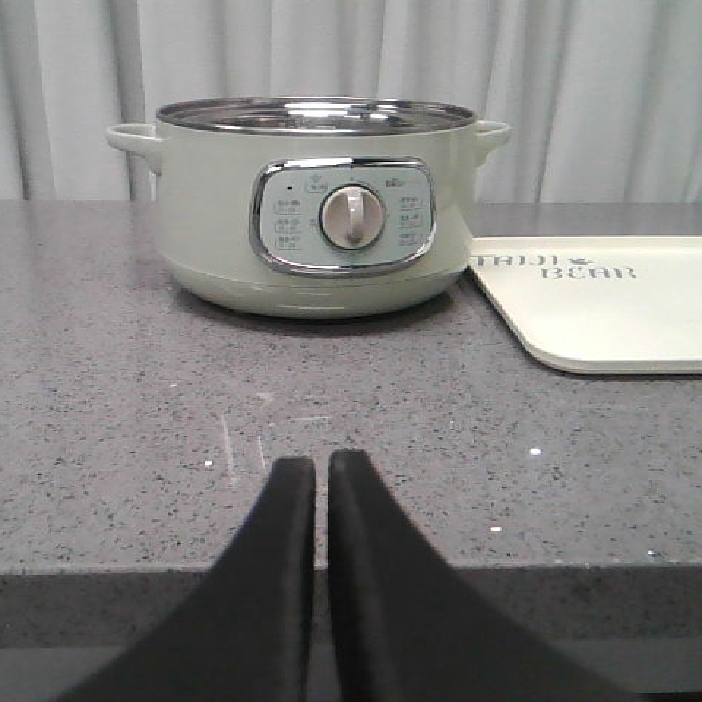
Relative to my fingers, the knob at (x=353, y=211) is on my right.
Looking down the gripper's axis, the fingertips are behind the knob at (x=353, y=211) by 331 mm.
